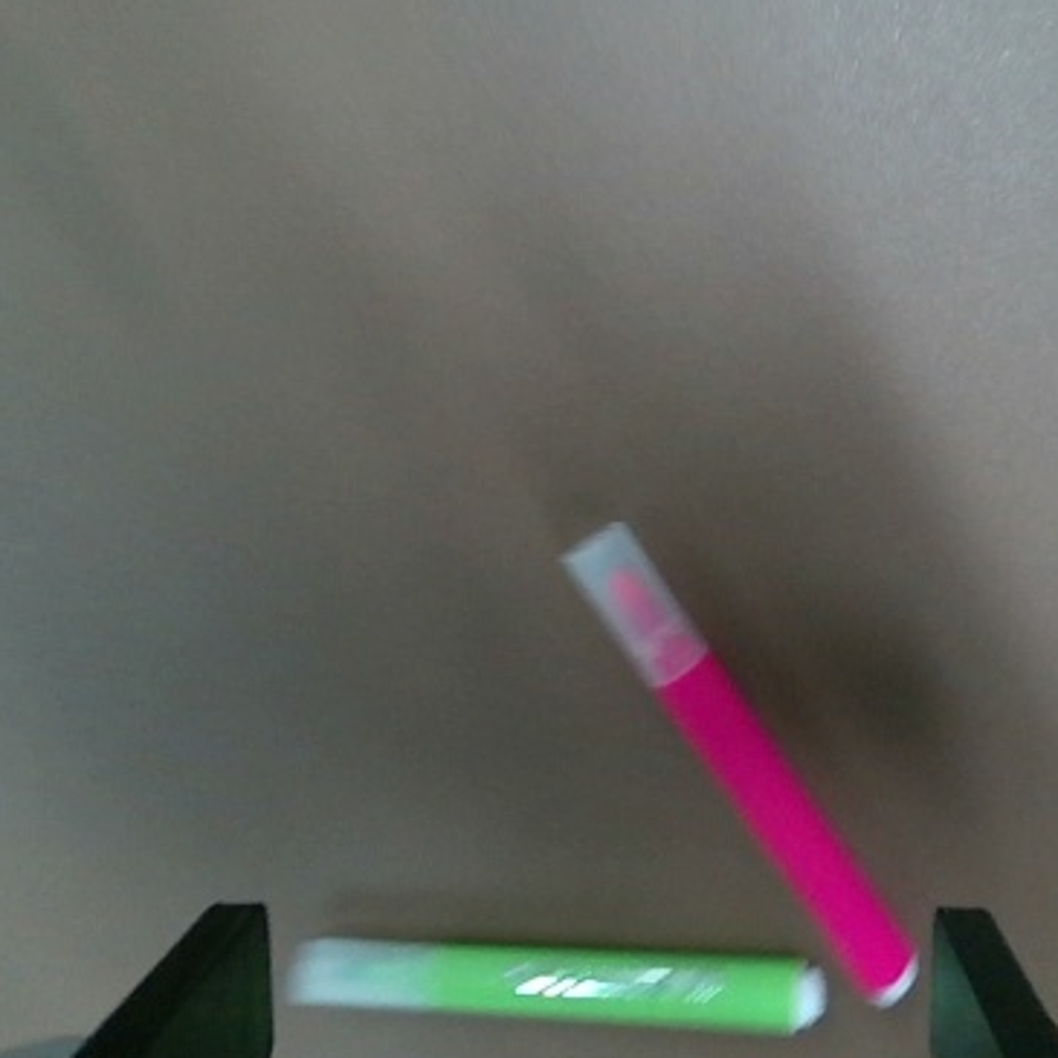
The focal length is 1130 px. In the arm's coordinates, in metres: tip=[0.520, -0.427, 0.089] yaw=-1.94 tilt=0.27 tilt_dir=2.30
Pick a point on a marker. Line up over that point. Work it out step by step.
Marker: at (613, 569)
Going straight down, the gripper lands at: (677, 664)
Error right in the picture ~ -0.014 m
Error up in the picture ~ 0.020 m
Picture right, in the arm's axes = (cos(yaw), sin(yaw)) = (cos(-1.94), sin(-1.94)) = (-0.361, -0.933)
Picture up, in the arm's axes = (-sin(yaw), cos(yaw)) = (0.933, -0.361)
Move = error right * picture right + error up * picture up = -0.014 * (-0.361, -0.933) + 0.020 * (0.933, -0.361) = (0.024, 0.006) m
Target = tip + move = (0.520, -0.427) + (0.024, 0.006) = (0.544, -0.421) m
Length of the move = sqrt(0.024**2 + 0.006**2) = 0.025 m
Lined up to begin with (within 0.02 m)? 0.025 >= 0.02, so no
